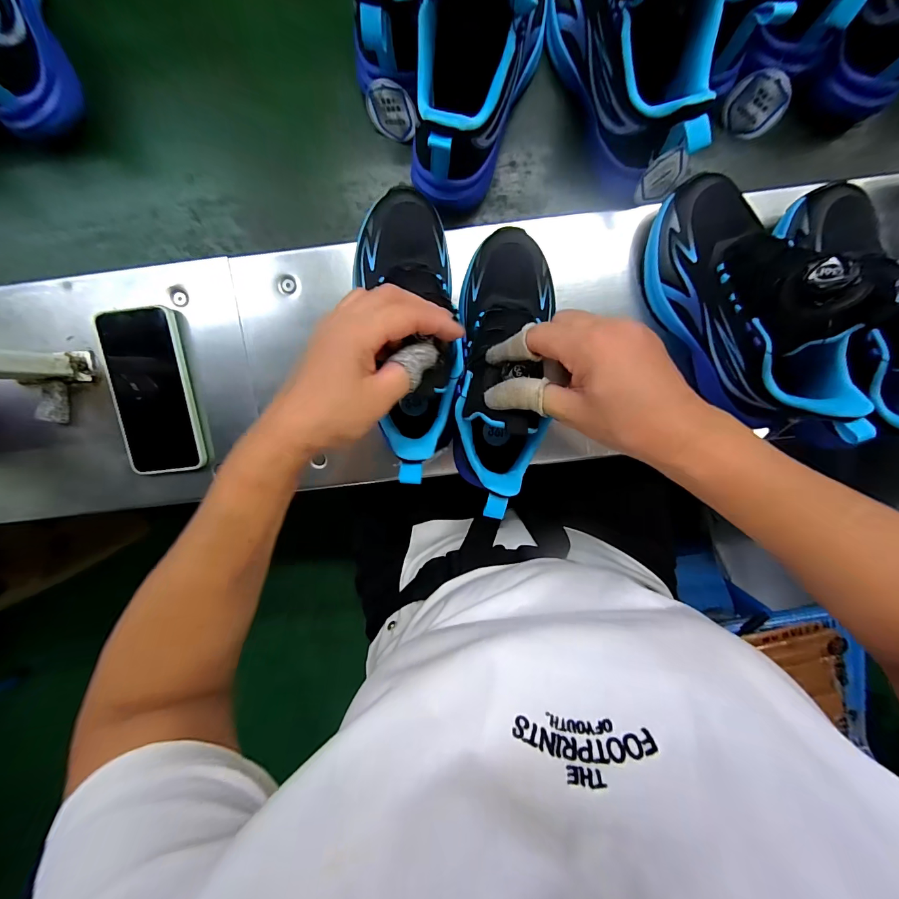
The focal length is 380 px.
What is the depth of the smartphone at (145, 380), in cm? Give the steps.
Opposite edges: (132, 309), (171, 473)
True size across the view ≈ 17.2 cm
Size in the image = √((171 − 132)² + (473 − 309)²) = 169 px
Depth = focal length × true size ÷ size in the image = 380 × 17.2 ÷ 169 = 38.7 cm
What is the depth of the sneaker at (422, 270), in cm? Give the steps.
Opposite edges: (376, 202), (420, 483)
True size across the view ≈ 24.0 cm
Size in the image = √((420 − 376)² + (483 − 202)²) = 284 px
Depth = focal length × true size ÷ size in the image = 380 × 24.0 ÷ 284 = 32.1 cm
